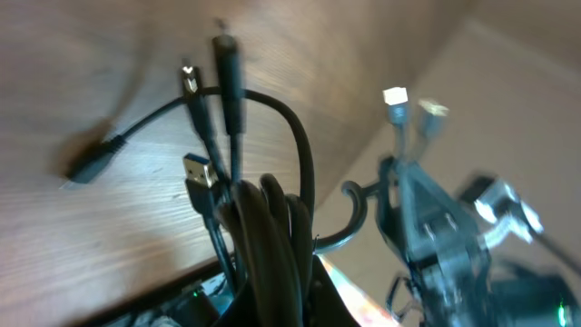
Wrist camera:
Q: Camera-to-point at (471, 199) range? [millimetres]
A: That's 301 millimeters.
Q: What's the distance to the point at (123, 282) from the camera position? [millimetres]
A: Close to 358 millimeters.
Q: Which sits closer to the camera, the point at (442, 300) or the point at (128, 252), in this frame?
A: The point at (442, 300) is closer to the camera.
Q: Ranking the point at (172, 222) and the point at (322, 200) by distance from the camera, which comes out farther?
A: The point at (322, 200) lies farther out.
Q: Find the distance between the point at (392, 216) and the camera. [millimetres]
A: 311 millimeters, roughly.
